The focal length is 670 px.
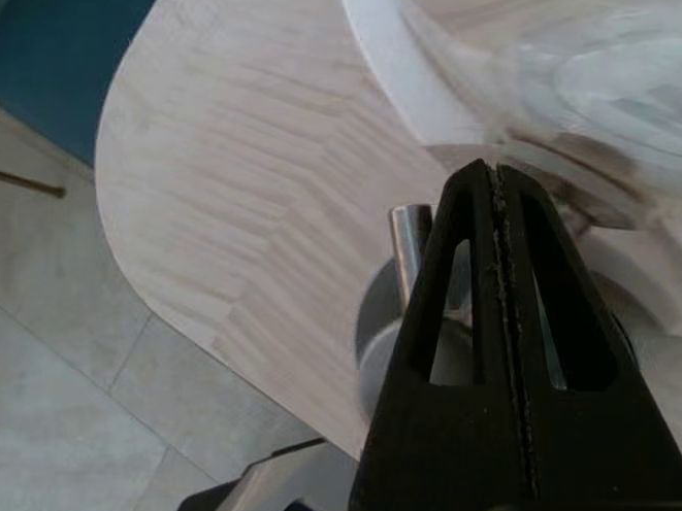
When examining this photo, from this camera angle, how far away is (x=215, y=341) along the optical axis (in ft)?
1.438

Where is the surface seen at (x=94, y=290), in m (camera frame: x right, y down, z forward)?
(-0.516, 0.071, 1.484)

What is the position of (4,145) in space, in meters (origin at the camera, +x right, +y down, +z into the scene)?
(-0.798, -0.267, 1.678)

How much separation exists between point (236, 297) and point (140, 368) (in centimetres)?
104.0

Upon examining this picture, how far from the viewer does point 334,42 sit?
1.428 ft

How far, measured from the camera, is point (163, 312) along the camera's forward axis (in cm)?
45.8

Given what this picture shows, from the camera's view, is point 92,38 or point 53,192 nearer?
point 92,38

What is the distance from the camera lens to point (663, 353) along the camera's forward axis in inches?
12.86

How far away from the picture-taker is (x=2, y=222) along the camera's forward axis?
1.636m

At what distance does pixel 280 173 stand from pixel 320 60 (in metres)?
0.081

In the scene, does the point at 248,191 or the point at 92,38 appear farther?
the point at 92,38

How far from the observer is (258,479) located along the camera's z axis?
989 millimetres

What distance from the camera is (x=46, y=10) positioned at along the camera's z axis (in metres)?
0.990

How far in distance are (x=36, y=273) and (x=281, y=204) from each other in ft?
4.253

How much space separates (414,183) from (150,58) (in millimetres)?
233

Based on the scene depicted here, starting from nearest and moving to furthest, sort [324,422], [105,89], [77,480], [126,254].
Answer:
[324,422] → [126,254] → [105,89] → [77,480]

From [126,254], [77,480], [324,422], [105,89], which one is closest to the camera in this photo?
[324,422]

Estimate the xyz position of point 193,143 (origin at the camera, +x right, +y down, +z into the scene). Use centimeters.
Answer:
(-10.0, -7.8, 46.9)

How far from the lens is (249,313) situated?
1.410 ft

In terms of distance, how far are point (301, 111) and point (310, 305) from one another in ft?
0.419

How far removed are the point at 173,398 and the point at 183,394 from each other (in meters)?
0.023

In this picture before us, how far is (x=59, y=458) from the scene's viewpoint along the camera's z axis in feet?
4.777

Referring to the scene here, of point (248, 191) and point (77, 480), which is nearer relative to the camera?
point (248, 191)
